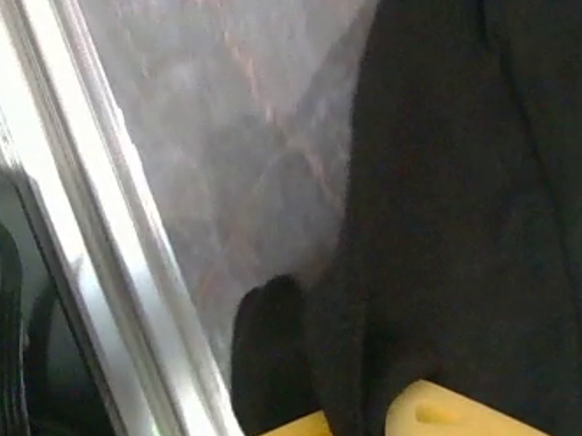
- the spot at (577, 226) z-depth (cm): 21.6
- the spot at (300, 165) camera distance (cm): 21.3
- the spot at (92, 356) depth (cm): 21.3
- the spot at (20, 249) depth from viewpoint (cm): 20.8
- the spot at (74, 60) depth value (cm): 20.8
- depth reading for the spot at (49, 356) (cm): 21.2
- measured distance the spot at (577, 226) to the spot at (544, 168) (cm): 2.2
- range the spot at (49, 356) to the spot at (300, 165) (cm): 9.2
